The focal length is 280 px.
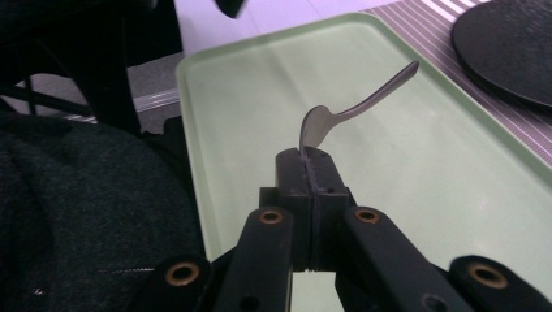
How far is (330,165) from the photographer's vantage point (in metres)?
0.11

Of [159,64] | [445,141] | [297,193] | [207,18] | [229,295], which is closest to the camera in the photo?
[229,295]

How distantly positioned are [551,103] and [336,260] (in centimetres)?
28.5

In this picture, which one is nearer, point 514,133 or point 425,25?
point 514,133

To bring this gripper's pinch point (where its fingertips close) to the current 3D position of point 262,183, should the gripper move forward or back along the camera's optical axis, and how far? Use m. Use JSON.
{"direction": "forward", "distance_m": 0.132}

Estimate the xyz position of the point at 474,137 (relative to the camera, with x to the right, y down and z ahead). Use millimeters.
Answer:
(178, -17, 251)

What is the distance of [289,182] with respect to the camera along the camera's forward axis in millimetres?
91

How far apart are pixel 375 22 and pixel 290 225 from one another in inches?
14.65

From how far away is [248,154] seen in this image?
26.5cm

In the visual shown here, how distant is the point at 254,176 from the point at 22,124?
26.1cm

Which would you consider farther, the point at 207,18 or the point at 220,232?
the point at 207,18

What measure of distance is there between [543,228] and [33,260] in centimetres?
35.7

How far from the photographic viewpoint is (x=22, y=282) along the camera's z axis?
0.18 meters

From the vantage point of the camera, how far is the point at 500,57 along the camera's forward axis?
298 mm

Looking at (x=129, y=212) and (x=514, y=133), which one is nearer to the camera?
(x=129, y=212)

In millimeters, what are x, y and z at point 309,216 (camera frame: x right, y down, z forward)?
(10, 18, 83)

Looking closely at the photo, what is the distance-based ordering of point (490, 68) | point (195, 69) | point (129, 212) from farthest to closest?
1. point (195, 69)
2. point (490, 68)
3. point (129, 212)

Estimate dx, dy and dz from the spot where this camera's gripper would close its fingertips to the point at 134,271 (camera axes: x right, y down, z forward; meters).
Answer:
(-0.105, 0.073, 0.080)

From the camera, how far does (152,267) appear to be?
20.1cm

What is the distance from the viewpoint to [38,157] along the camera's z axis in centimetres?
21.7

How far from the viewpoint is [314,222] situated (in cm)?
8.2

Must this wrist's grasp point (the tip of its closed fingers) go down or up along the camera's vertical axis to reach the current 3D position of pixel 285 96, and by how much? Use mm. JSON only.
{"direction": "up", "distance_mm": 70}

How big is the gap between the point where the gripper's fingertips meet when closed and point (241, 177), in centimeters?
14.4

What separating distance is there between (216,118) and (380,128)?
164mm

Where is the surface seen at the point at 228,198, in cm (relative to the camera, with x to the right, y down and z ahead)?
(-4.0, 3.6, 23.9)

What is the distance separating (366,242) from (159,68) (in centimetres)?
168.0

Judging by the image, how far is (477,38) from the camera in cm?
31.9
